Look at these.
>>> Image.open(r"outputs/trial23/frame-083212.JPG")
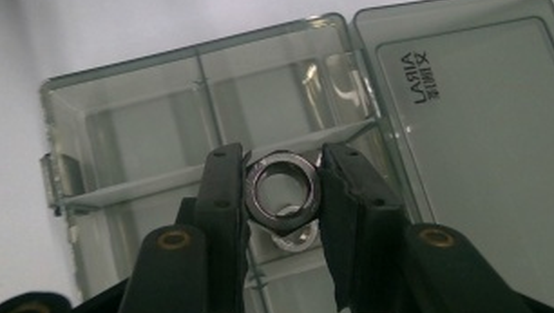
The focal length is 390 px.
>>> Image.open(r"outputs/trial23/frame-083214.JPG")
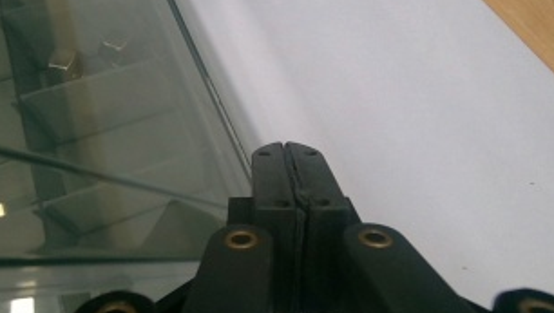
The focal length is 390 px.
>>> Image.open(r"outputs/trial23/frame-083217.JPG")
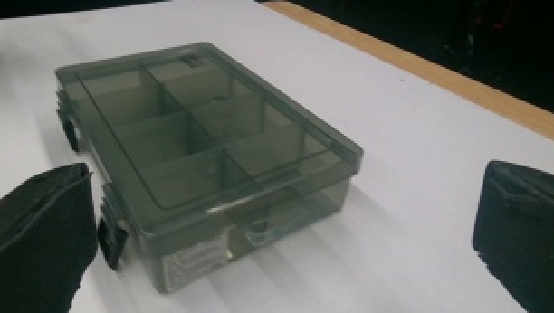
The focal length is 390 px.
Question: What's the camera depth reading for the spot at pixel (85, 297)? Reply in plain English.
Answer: Along the camera's viewing axis, the spot at pixel (85, 297) is 19 cm out.

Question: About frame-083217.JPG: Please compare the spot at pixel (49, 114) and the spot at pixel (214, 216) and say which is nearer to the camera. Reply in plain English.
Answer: Looking at the spot at pixel (49, 114) and the spot at pixel (214, 216), what sits nearer the lens is the spot at pixel (214, 216).

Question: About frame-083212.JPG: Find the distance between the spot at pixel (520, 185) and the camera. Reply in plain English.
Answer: The distance between the camera and the spot at pixel (520, 185) comes out to 21 cm.

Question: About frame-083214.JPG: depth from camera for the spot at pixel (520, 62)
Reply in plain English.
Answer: From where the picture was taken, the spot at pixel (520, 62) is about 26 cm away.

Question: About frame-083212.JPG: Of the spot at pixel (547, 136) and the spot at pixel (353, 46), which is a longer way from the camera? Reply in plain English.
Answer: Between the spot at pixel (547, 136) and the spot at pixel (353, 46), the more distant from the lens is the spot at pixel (547, 136).

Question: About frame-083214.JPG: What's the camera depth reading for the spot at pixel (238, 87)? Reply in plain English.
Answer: Along the camera's viewing axis, the spot at pixel (238, 87) is 22 cm out.

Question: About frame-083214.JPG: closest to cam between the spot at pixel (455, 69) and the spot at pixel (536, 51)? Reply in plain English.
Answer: Between the spot at pixel (455, 69) and the spot at pixel (536, 51), the lens is nearest to the spot at pixel (455, 69).

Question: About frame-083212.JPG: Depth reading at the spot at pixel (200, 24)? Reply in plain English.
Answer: The z-distance from the camera to the spot at pixel (200, 24) is 21 cm.

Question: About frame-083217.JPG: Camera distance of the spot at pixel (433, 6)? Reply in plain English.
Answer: Looking through the camera, the spot at pixel (433, 6) is about 148 cm away.

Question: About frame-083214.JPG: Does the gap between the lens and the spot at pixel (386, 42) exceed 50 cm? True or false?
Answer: False.

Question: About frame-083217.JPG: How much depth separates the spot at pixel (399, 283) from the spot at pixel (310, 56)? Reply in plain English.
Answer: Relative to the camera, the spot at pixel (310, 56) is deeper than the spot at pixel (399, 283) by 25 cm.

